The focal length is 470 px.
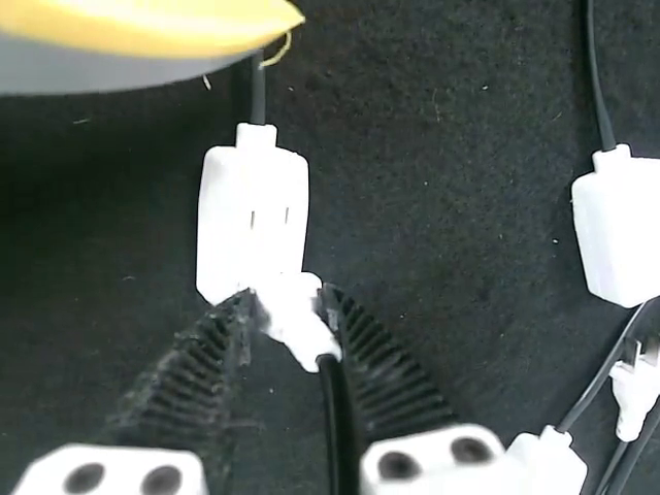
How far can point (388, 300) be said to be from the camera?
0.532 feet

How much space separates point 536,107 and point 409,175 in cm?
4.4

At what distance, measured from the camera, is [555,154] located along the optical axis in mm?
151

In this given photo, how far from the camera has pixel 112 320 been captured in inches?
6.02

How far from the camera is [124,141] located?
135 mm

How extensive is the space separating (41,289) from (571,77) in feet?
0.582

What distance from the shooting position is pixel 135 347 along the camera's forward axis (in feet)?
0.516

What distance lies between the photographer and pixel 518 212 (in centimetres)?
15.6

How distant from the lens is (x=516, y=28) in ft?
0.455

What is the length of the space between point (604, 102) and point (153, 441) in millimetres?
154

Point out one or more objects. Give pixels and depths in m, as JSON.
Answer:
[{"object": "white outlet socket", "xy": [254, 217], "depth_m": 0.134}, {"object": "white two-prong plug", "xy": [298, 333], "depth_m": 0.116}]

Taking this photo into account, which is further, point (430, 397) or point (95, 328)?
point (95, 328)

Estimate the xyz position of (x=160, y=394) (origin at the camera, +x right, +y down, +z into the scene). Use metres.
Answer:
(-0.031, 0.029, 0.088)

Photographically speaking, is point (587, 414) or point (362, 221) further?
point (587, 414)

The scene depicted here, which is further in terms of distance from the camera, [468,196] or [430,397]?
[468,196]

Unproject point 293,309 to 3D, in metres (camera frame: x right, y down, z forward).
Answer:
(-0.008, 0.018, 0.122)

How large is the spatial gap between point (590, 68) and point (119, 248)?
0.506 feet

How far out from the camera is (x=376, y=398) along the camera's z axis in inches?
3.50
